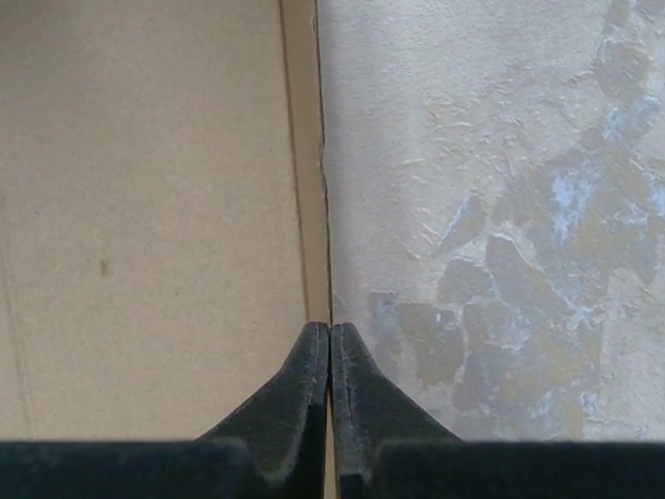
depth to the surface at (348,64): 18.6 cm
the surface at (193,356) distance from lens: 19.0 cm
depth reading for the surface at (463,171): 19.2 cm
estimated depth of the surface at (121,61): 18.0 cm
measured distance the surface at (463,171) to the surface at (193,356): 10.4 cm
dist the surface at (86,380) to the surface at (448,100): 14.3 cm
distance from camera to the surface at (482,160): 19.2 cm
